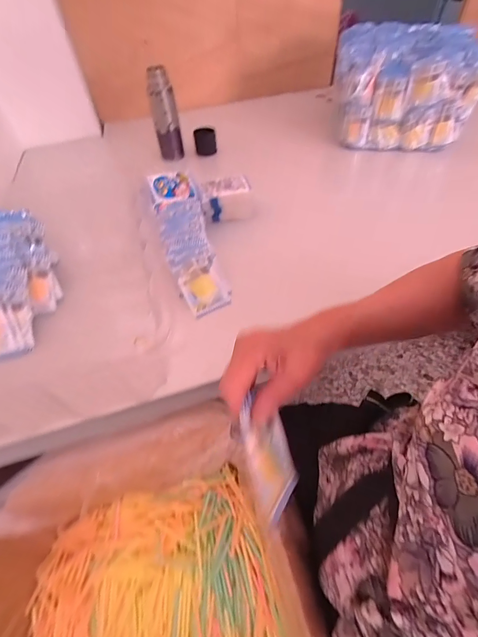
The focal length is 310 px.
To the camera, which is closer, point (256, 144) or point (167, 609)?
point (167, 609)

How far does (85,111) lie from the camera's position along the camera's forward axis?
1111mm

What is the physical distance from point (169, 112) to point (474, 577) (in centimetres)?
97.0

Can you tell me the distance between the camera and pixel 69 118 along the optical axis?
1.11 meters

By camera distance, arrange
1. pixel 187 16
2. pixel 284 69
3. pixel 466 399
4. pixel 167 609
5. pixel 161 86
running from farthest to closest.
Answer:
pixel 284 69 → pixel 187 16 → pixel 161 86 → pixel 167 609 → pixel 466 399

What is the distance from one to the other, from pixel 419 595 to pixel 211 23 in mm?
1525

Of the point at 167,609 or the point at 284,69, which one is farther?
the point at 284,69

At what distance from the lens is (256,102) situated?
116.4 cm

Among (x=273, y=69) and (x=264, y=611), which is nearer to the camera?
(x=264, y=611)

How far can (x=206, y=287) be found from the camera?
51.0 centimetres

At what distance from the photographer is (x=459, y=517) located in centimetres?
18.8

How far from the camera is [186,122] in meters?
1.15

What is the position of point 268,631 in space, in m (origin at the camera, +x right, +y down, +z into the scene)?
(0.029, 0.306, 0.306)

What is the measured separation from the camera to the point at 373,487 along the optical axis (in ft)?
0.97

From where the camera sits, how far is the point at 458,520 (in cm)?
18.8

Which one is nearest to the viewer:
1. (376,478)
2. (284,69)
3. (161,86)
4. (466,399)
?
(466,399)

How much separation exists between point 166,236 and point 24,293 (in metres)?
0.24

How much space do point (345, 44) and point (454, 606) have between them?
4.108 ft

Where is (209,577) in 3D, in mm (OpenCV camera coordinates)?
(-32, 282, 341)

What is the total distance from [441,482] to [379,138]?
2.966 ft

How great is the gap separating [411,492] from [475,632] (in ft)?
0.27

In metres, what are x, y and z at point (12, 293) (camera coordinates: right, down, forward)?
(-0.338, -0.038, 0.468)

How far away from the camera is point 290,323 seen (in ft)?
3.88
